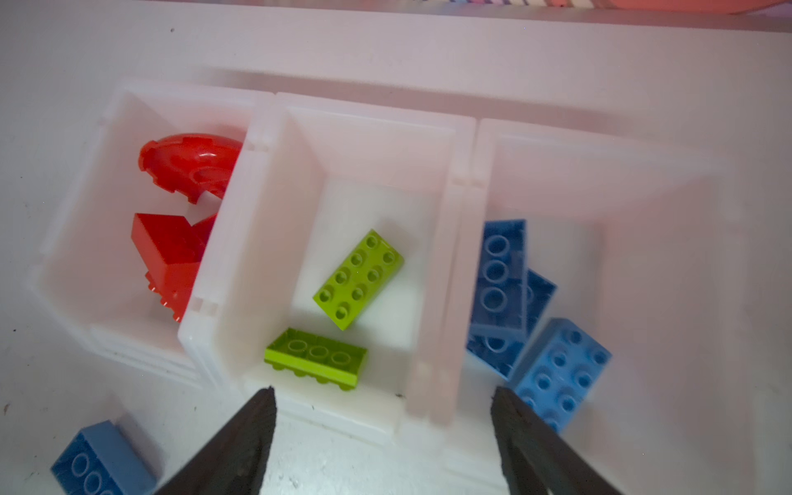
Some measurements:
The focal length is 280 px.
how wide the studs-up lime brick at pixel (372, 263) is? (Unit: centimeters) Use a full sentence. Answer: A grasp on the studs-up lime brick at pixel (372, 263) requires a jaw opening of about 3.2 centimeters.
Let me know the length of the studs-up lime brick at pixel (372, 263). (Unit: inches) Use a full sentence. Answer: The longest measurement of the studs-up lime brick at pixel (372, 263) is around 2.5 inches.
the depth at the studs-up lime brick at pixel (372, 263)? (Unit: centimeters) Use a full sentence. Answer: The studs-up lime brick at pixel (372, 263) is at a depth of 19.6 centimeters.
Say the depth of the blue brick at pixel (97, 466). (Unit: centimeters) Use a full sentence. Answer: The z-distance from the camera to the blue brick at pixel (97, 466) is 19.3 centimeters.
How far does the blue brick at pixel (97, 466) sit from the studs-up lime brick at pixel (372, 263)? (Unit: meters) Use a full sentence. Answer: The straight-line distance between the studs-up lime brick at pixel (372, 263) and the blue brick at pixel (97, 466) is 0.234 meters.
